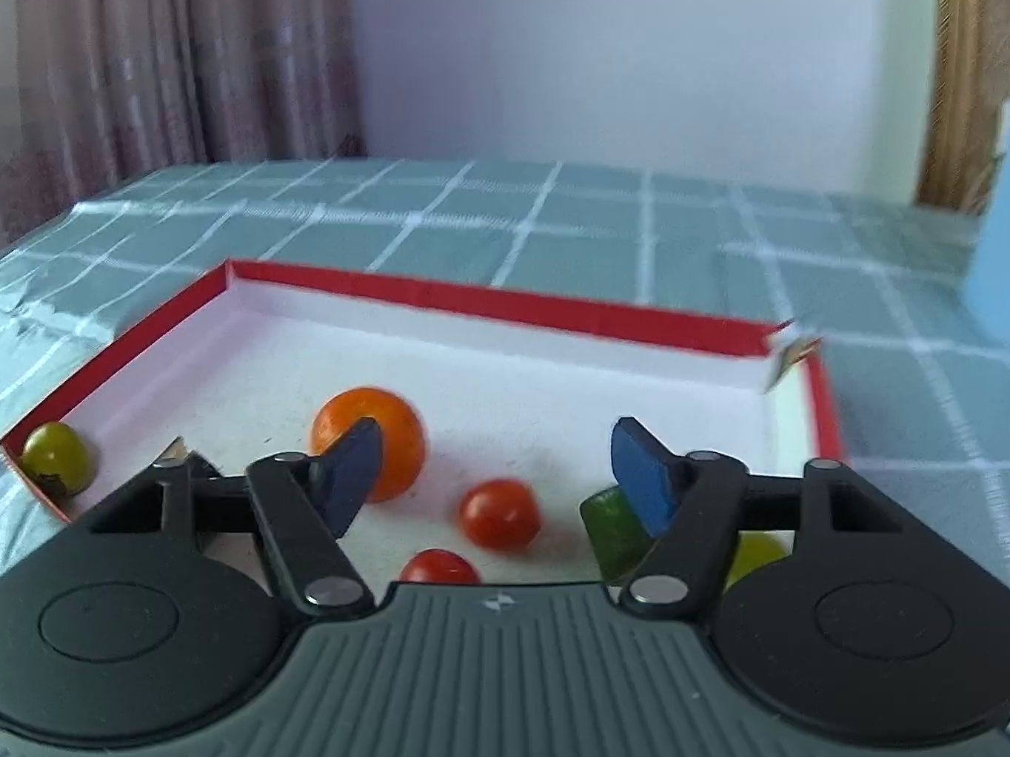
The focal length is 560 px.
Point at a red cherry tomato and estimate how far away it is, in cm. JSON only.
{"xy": [497, 513], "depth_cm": 16.9}
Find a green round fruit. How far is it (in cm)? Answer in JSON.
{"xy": [57, 459], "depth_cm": 17.1}
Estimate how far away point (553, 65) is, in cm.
101.8
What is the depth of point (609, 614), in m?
0.053
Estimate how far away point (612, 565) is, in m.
0.140
